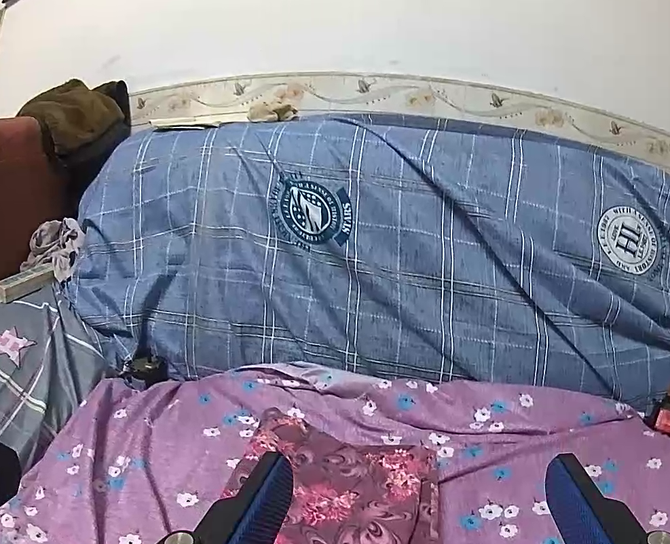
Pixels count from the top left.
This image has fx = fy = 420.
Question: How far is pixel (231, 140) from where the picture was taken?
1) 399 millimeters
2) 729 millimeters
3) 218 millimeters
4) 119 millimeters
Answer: 2

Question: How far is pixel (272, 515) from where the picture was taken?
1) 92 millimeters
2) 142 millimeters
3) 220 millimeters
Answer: 1

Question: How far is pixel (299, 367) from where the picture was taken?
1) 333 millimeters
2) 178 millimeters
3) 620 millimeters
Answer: 3

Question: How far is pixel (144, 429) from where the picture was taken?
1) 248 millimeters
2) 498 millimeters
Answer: 2

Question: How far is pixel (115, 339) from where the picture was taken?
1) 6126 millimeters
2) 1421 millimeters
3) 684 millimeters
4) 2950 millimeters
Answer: 3

